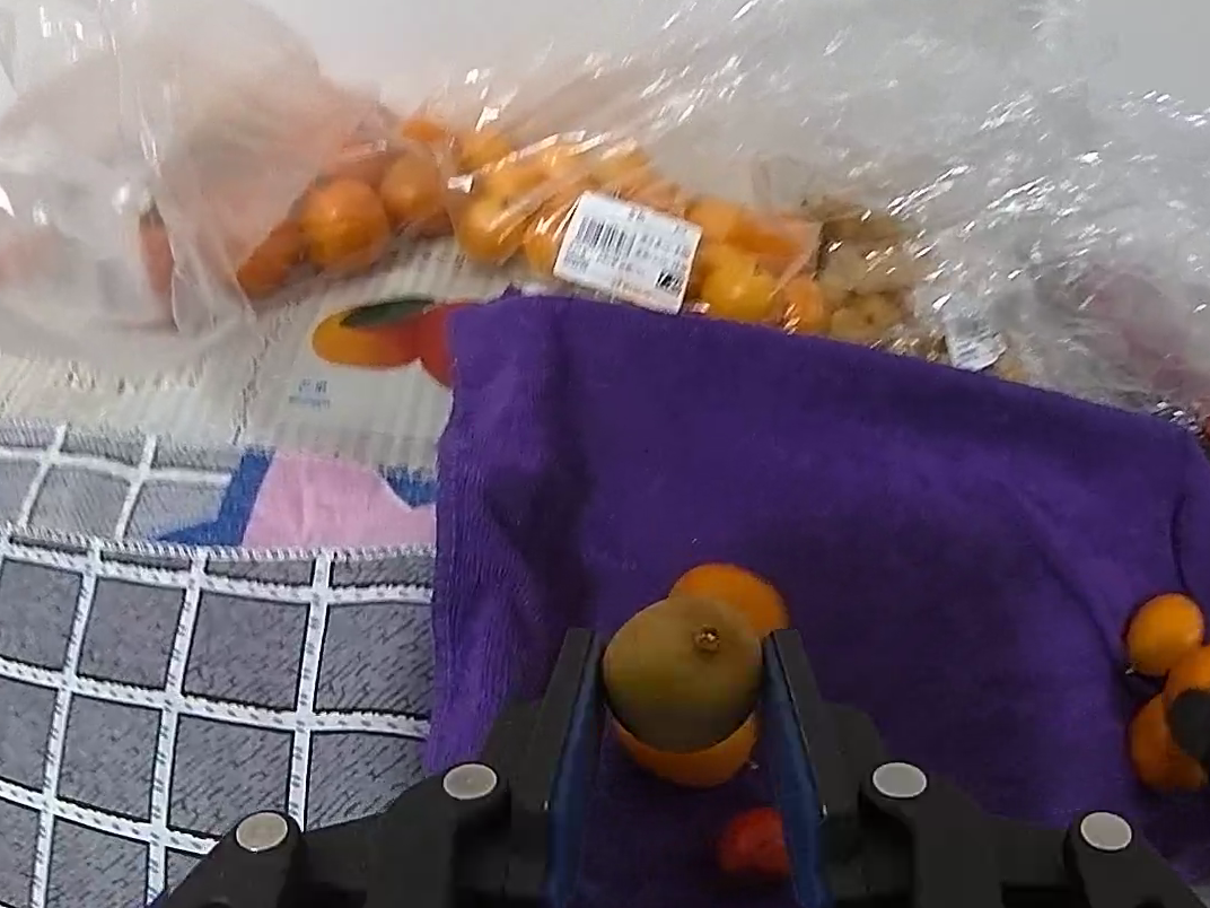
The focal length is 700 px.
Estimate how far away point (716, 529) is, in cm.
22.8
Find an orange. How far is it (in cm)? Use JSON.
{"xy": [1165, 629], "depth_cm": 22.1}
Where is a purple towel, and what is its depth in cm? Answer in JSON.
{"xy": [964, 538], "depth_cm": 25.3}
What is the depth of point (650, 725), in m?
0.10
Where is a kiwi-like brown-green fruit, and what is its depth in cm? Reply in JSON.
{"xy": [682, 670], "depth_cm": 10.1}
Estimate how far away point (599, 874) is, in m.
0.15
